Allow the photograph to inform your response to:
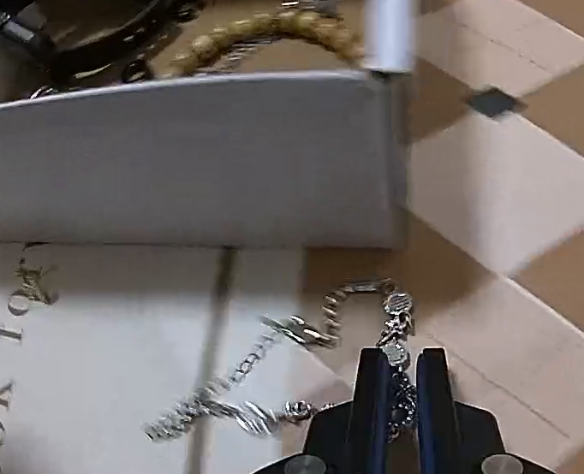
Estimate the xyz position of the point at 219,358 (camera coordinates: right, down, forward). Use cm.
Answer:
(-2.0, 3.3, 14.2)

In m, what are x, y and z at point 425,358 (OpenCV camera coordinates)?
(0.028, 0.027, 0.110)

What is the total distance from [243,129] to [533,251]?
8.7cm

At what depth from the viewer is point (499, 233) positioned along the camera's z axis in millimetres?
140

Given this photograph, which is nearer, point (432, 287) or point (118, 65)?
point (432, 287)

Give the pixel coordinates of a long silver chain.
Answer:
[269,376]

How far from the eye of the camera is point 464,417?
84mm

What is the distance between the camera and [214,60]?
7.37 inches

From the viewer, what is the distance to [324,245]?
0.147 m

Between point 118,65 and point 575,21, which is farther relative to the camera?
point 118,65

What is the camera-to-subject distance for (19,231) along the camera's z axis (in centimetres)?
16.4

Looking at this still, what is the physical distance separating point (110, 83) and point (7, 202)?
72 millimetres

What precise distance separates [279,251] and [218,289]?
0.068ft

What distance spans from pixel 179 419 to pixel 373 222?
75 millimetres

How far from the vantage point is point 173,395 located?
0.458 ft

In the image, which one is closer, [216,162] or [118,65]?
[216,162]

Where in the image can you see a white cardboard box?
(132, 171)

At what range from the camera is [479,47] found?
0.557 ft

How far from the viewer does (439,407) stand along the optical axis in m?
0.087
